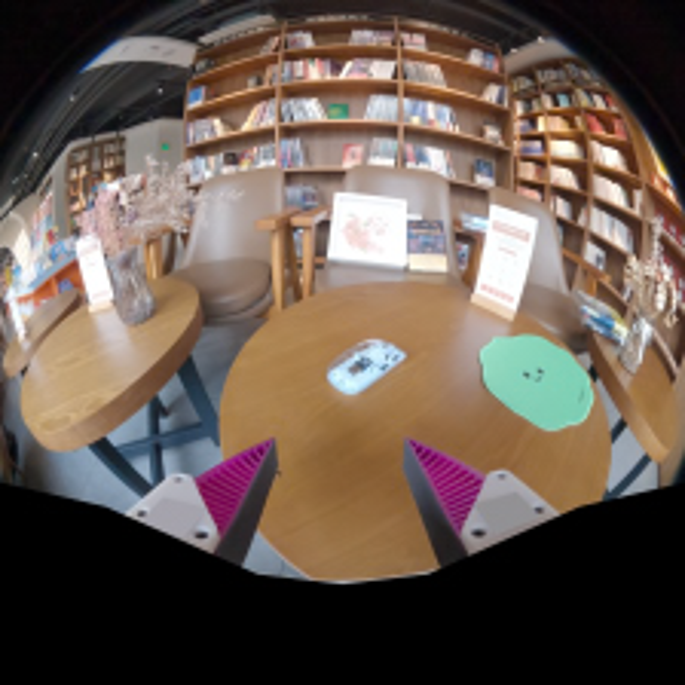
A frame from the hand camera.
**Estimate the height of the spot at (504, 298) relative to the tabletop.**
The spot at (504, 298) is 35 millimeters above the tabletop.

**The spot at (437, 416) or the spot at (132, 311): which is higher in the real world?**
Of the spot at (437, 416) and the spot at (132, 311), the spot at (132, 311) is higher.

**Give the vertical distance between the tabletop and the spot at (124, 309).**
The spot at (124, 309) is 43 millimeters above the tabletop.

